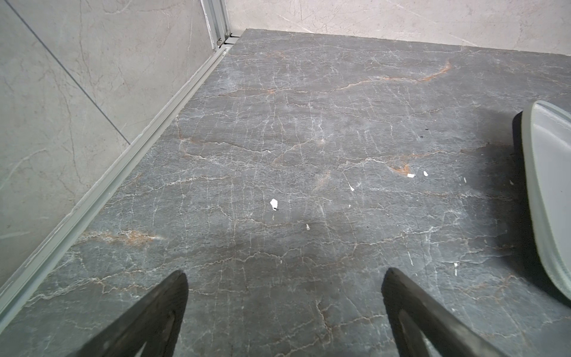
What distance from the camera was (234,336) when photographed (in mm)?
122

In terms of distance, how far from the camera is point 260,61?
312mm

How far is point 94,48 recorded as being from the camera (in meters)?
0.23

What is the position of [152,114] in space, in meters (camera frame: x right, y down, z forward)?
(-0.201, -0.080, 0.304)

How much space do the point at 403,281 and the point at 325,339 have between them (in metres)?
0.07

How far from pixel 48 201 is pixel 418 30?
543 mm

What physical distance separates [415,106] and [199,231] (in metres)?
0.26

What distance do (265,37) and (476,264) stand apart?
0.40m

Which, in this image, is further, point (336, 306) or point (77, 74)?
point (77, 74)

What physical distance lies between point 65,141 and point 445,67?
477mm

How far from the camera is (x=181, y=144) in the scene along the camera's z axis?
216mm

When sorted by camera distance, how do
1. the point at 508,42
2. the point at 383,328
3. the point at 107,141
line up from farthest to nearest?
the point at 508,42 > the point at 107,141 > the point at 383,328

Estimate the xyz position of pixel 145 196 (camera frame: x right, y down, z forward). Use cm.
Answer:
(-12.6, 2.2, 18.1)

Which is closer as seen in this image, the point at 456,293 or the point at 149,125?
the point at 456,293

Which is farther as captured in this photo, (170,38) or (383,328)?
(170,38)

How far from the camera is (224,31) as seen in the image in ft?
1.32

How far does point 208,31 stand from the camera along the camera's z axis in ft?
1.29

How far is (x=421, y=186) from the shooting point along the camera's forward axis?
0.17m

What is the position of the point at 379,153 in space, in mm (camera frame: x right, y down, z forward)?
(94, -16, 198)

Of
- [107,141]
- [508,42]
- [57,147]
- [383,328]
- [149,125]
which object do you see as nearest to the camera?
[383,328]

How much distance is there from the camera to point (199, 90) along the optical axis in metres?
0.28

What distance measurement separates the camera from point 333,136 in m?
0.21
